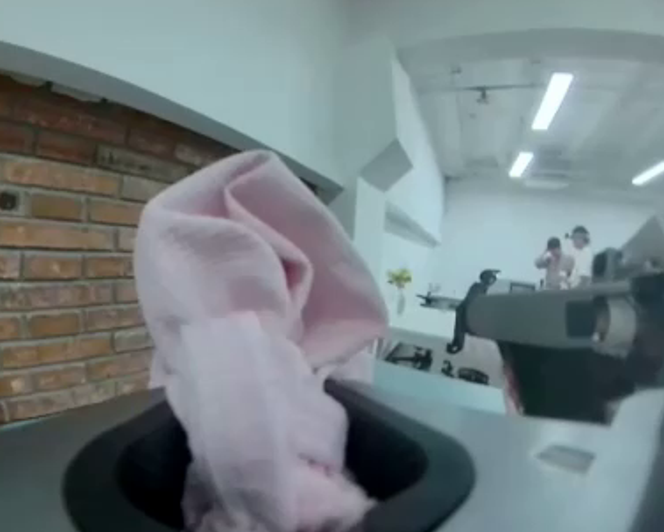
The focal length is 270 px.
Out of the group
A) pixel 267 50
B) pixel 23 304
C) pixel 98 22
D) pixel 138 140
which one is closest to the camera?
pixel 98 22

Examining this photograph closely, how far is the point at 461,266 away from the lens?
594.0 centimetres

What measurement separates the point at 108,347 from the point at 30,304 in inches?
7.69

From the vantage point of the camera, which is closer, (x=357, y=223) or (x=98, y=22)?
(x=98, y=22)

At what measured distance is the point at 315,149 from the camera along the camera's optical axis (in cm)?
88.7

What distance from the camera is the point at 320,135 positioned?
36.05 inches

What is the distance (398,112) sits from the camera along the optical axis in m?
1.050

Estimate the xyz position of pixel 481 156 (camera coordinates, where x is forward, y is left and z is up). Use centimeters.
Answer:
(480.7, -292.5, 200.5)

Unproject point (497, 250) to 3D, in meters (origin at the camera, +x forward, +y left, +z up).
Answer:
(5.585, -3.552, 0.299)

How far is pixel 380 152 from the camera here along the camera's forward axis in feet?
3.476

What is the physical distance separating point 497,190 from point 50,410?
6.985m

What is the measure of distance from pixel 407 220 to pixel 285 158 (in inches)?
74.02

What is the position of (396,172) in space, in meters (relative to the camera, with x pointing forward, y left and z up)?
(1.313, -0.332, 0.458)

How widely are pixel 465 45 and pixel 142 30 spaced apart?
135.8 cm

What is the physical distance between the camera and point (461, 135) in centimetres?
406.6

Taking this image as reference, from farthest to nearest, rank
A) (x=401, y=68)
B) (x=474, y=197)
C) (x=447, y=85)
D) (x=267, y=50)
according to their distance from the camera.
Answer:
(x=474, y=197) → (x=447, y=85) → (x=401, y=68) → (x=267, y=50)

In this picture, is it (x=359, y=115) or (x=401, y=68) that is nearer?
(x=359, y=115)

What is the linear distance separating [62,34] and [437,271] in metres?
6.626

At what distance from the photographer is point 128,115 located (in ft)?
1.363

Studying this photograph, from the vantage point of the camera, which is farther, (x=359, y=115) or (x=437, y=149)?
(x=437, y=149)

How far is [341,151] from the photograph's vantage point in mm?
1082

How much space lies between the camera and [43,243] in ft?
0.998

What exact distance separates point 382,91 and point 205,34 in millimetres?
804
